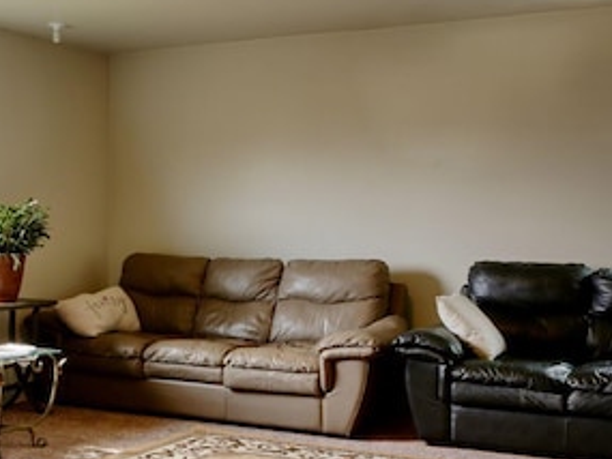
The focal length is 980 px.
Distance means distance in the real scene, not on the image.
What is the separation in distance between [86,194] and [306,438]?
2.72m

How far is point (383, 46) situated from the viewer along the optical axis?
6.50 meters

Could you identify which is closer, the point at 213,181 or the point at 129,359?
the point at 129,359

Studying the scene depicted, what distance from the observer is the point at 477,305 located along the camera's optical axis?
5805 millimetres

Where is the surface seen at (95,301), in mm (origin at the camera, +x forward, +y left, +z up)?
(6297, 1380, -471)

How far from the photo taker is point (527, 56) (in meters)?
6.13

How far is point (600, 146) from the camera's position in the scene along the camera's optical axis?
5.99 m

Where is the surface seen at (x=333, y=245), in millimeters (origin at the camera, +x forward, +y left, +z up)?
(6657, -180, -110)

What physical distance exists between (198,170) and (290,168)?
741mm

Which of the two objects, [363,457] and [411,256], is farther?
[411,256]

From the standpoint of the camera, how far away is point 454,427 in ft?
17.2

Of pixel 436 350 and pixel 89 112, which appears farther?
pixel 89 112

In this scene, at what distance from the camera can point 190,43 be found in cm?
701

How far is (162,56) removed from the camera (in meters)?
7.18

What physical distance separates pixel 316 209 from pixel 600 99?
6.23ft

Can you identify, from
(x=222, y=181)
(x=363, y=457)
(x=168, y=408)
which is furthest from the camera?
(x=222, y=181)

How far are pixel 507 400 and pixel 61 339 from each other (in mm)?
2806

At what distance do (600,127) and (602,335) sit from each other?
127 cm

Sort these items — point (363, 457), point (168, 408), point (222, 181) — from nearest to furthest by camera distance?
point (363, 457) → point (168, 408) → point (222, 181)

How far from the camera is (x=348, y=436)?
17.9 feet

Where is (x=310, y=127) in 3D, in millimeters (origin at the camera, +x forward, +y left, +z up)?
(6717, -21, 693)

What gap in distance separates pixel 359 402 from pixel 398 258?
134 cm

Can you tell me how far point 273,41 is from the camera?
6817 millimetres
